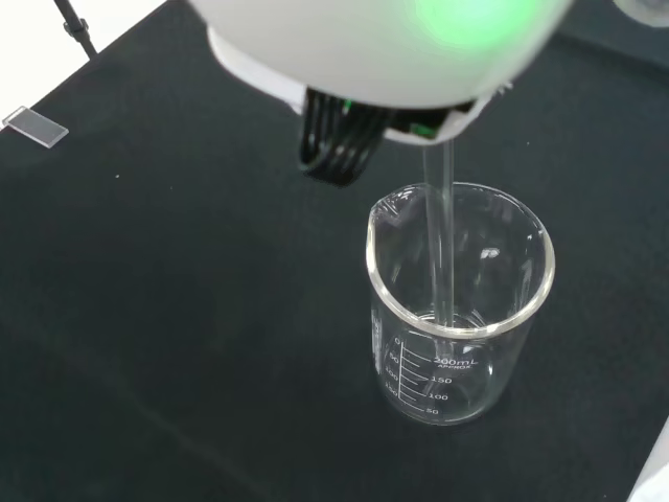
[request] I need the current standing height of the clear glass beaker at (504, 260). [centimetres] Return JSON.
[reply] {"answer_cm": 9.9}
